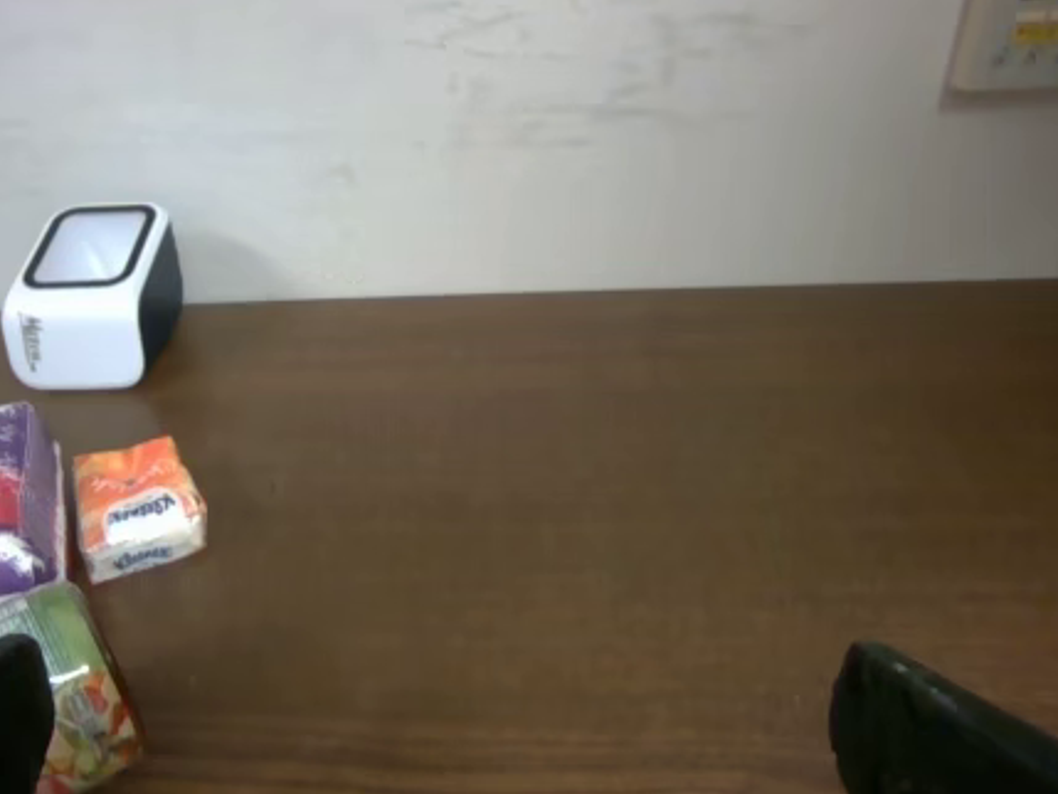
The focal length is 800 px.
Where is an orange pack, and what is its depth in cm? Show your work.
Position in the image: (139, 501)
Edges: (80, 521), (196, 488)
Apparent span = sqrt((196 - 80)^2 + (521 - 488)^2) = 121 px
Actual span ≈ 5.2 cm
Depth = focal length * actual span / apparent span = 800 * 5.2 / 121 = 34.4 cm
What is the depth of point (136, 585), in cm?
35.9
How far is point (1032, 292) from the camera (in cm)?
58.6
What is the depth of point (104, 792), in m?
0.271
